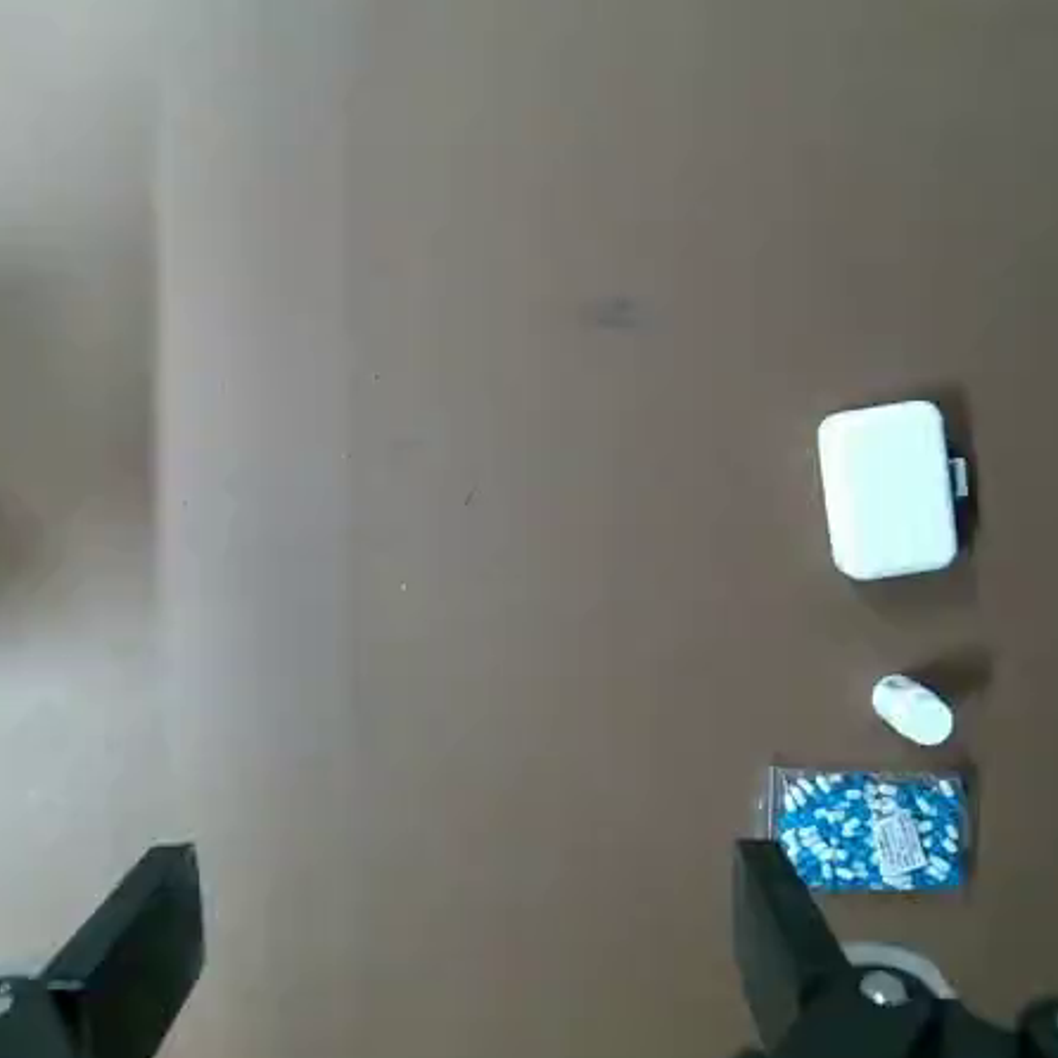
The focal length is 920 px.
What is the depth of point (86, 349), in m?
0.611
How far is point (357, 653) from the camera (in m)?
0.626
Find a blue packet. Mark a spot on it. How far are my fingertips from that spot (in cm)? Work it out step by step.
Where the fingertips would meet: pixel (474, 850), depth: about 15.6 cm
Blue packet: pixel (857, 831), depth: about 62.5 cm
Forward = object depth - fingertip depth = 62.5 - 15.6 = 46.9 cm
Right of the fingertips: about 23.6 cm
Down from the fingertips: about 15.2 cm
Distance = sqrt(forward^2 + right^2 + down^2) = sqrt(46.9^2 + 23.6^2 + 15.2^2) = 54.7 cm
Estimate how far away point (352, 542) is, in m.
0.619
